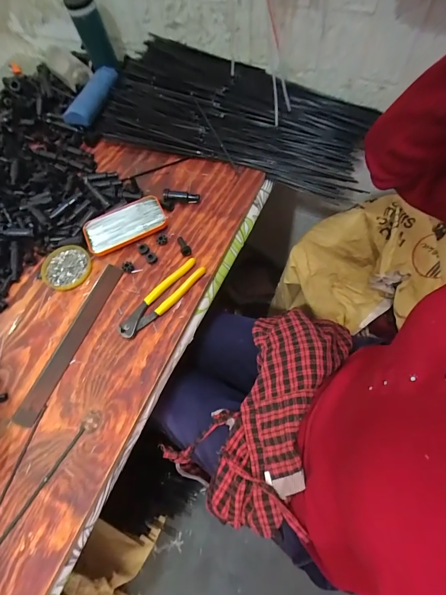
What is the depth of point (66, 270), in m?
0.523
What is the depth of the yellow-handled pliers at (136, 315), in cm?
48.5
